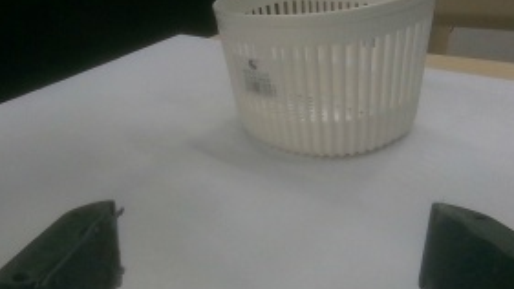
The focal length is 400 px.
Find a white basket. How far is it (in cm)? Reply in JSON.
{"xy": [324, 37], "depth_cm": 23.8}
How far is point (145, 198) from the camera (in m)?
0.287
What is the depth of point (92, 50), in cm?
60.3
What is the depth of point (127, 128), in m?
0.388
